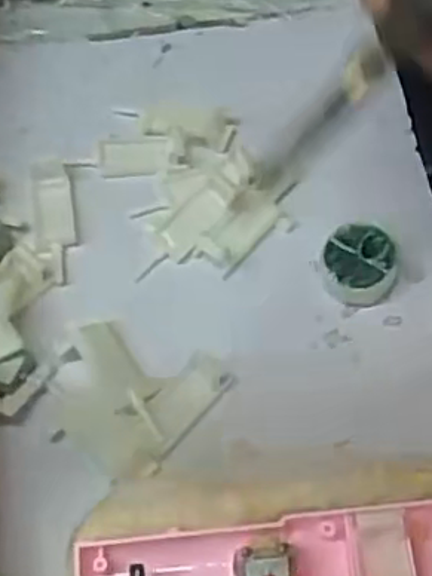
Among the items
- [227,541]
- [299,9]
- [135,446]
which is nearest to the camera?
[227,541]

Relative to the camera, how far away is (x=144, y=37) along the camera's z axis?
43.1 centimetres

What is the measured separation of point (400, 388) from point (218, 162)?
0.440ft

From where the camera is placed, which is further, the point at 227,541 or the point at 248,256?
the point at 248,256

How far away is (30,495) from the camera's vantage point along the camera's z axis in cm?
33.6

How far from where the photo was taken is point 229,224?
1.227 ft

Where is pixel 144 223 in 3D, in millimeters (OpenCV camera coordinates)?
(-31, -29, 375)

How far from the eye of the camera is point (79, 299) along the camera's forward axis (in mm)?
361

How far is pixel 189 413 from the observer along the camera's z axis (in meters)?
0.334

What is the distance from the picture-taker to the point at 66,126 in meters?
0.405

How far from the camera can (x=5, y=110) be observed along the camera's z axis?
1.355 ft

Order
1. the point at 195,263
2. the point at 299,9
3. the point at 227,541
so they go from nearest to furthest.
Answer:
the point at 227,541, the point at 195,263, the point at 299,9

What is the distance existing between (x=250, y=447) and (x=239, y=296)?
0.216ft

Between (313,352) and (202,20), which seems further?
(202,20)

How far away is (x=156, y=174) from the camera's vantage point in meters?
0.385

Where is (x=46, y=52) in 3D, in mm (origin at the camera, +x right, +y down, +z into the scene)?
(-86, -120, 431)

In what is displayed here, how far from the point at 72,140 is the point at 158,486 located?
18.5cm

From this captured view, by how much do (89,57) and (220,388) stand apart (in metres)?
0.193

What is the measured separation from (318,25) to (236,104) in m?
0.065

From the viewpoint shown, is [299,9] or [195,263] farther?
[299,9]

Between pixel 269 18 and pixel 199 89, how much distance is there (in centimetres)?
5.7

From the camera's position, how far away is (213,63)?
42.5 centimetres

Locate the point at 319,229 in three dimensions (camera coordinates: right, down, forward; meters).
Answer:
(0.046, -0.026, 0.371)
